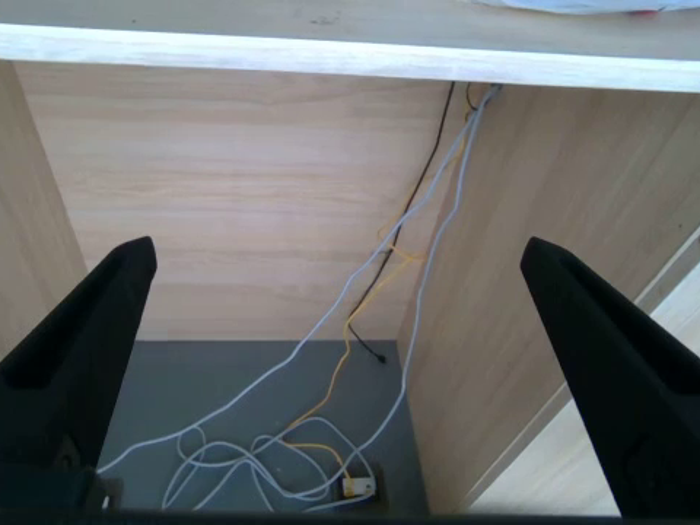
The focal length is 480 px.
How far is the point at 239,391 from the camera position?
3.866ft

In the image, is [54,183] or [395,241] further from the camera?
[395,241]

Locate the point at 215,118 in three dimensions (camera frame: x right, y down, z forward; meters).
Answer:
(-0.233, -0.245, 0.821)

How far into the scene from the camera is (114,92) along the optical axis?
0.762 metres

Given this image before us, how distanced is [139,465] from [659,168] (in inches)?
43.02

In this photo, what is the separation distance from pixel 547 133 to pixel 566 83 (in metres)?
0.346

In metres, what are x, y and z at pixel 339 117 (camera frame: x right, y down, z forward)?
(-0.021, -0.249, 0.849)

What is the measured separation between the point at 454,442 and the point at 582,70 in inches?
30.72

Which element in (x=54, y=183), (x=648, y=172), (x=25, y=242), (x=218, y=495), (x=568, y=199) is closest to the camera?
(x=648, y=172)

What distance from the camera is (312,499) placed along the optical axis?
3.461 ft

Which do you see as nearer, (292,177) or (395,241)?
(292,177)

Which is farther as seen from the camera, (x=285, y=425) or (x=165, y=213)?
(x=285, y=425)

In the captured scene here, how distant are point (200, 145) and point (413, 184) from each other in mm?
409

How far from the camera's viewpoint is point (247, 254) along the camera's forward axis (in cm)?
105.5

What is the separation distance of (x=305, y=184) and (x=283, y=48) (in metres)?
0.643

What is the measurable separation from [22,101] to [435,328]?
0.873m

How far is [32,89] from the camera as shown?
73.7 centimetres

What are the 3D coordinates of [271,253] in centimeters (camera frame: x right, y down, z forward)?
(-17.4, -1.7, 105.9)

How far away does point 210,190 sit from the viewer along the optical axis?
3.026 feet

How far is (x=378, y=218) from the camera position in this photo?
3.336 feet

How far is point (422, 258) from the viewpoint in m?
1.111

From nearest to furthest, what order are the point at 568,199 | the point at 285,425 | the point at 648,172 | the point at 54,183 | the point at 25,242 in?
the point at 648,172 < the point at 568,199 < the point at 25,242 < the point at 54,183 < the point at 285,425

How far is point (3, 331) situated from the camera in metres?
0.724
